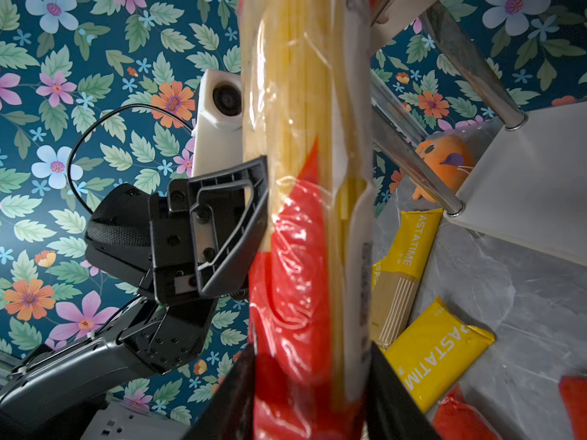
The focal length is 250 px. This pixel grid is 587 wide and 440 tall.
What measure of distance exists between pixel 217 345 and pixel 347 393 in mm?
724

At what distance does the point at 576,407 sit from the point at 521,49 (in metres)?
0.490

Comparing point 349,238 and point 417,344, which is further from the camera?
point 417,344

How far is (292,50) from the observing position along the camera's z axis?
0.067 meters

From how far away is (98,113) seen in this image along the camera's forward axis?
57.3 centimetres

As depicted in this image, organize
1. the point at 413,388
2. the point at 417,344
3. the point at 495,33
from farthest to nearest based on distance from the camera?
the point at 495,33
the point at 417,344
the point at 413,388

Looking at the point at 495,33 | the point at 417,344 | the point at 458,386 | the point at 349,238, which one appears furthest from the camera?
the point at 495,33

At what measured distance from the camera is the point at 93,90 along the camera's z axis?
565mm

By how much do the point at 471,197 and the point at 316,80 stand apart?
407mm

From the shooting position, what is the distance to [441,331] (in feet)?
1.113

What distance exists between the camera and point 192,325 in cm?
23.9

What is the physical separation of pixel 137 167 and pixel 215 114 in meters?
0.531

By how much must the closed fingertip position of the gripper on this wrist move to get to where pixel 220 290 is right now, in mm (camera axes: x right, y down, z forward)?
(-45, -11, 45)

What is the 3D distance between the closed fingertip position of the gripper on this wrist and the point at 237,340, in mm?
689

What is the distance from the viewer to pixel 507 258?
1.114 ft

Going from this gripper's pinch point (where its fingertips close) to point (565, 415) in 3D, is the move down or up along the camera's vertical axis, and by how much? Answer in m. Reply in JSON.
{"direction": "down", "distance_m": 0.130}

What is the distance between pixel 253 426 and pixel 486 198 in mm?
410

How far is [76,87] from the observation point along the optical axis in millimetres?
558

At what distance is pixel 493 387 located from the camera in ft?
0.923

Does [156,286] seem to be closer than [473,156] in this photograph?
Yes

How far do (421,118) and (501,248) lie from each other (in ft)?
1.528

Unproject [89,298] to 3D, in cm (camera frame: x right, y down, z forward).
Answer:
(-47.3, 17.1, 61.3)

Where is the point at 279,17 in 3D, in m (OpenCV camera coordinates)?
(-0.004, -0.054, 0.069)

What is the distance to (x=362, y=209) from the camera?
66mm

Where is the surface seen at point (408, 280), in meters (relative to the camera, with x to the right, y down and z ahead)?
(0.209, 0.102, 0.435)

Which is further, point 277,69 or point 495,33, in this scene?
point 495,33

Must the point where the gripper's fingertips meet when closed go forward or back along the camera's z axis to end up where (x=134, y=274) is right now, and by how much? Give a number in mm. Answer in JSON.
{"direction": "forward", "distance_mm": 128}
